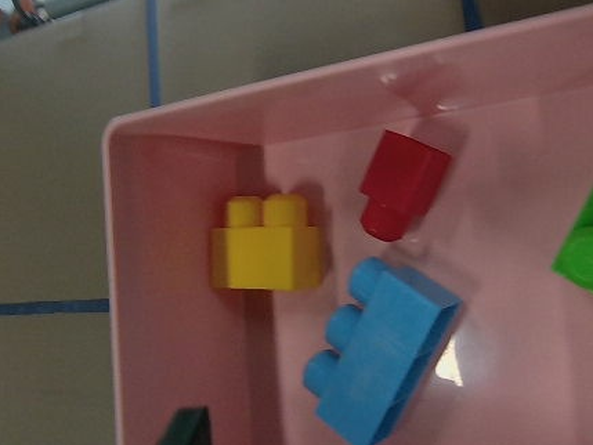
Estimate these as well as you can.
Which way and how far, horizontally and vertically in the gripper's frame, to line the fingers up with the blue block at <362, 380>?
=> The gripper should go 0.010 metres left and 0.065 metres down.
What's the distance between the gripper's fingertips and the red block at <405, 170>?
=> 0.203 metres, roughly.
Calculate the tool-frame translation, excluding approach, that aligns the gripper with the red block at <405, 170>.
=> To line the gripper up with the red block at <405, 170> in its own frame, it should move 0.014 metres right and 0.048 metres up.
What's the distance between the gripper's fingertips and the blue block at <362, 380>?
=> 0.194 metres, roughly.
